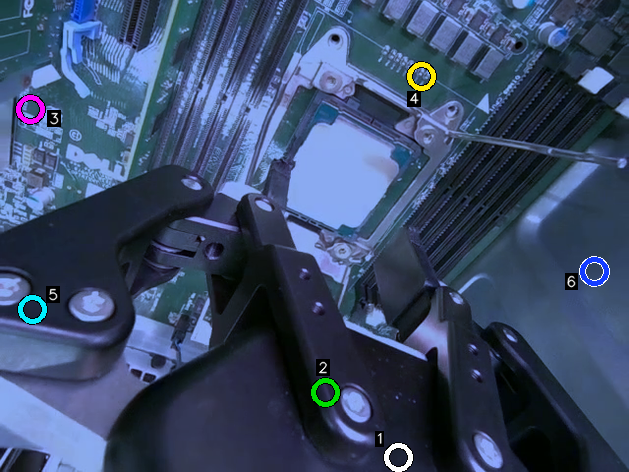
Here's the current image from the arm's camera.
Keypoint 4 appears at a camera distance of 0.153 m.
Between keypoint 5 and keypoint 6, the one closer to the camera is keypoint 5.
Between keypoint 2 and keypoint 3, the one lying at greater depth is keypoint 3.
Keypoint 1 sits 0.065 m from the camera.
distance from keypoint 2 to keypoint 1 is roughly 0.018 m
